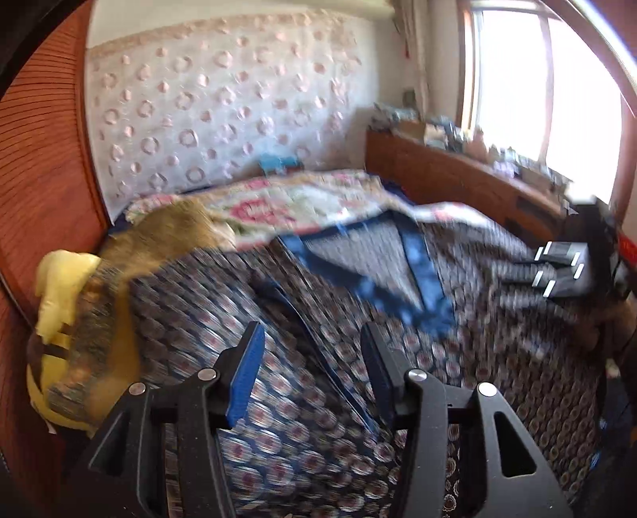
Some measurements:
Question: need distance the point at 309,323 to the point at 234,80
Answer in centimeters.
Answer: Approx. 195.2 centimetres.

Question: Please report the distance between the lens and the point at 231,395. Answer in centimeters.
Answer: Approx. 6.7 centimetres.

Question: Which one is farther, camera-wise: the point at 313,114 or the point at 116,344?
Answer: The point at 313,114.

Question: How far would I have to move to get from the point at 313,114 to the point at 231,395 in a straight line (centimeters)?
Answer: Approx. 214.1 centimetres.

Question: What's the depth of the point at 281,103 in this frame (centimeters)?
Answer: Approx. 162.3 centimetres.

Question: Does the camera see the point at 309,323 from a shorter distance than the point at 234,80?
Answer: Yes.

